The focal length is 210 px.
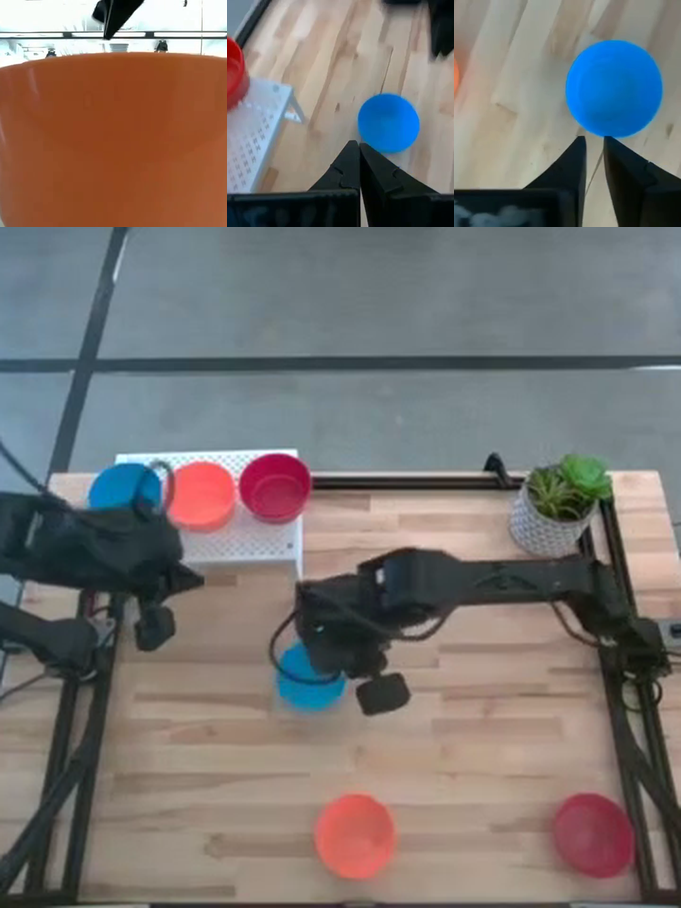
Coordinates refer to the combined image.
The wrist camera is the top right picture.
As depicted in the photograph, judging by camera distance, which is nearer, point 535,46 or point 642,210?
point 642,210

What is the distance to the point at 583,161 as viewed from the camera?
0.255 feet

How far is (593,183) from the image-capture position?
0.984ft

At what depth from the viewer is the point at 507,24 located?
288mm

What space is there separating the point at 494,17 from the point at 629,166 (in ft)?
0.954

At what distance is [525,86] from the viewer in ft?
0.960

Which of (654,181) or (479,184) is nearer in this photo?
(654,181)

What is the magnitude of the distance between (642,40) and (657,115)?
111 millimetres

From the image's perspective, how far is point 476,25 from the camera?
288mm

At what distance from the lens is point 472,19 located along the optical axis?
11.34 inches

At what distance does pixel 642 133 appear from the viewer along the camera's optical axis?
0.973 feet

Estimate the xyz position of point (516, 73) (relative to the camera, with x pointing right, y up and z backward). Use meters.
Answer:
(-0.070, 0.056, -0.292)

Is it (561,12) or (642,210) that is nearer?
(642,210)

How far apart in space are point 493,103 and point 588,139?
143 mm

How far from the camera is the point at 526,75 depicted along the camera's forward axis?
0.292 metres

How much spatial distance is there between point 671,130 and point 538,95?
20.1 centimetres

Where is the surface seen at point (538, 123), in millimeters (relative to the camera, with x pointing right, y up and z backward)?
(-41, -15, -295)
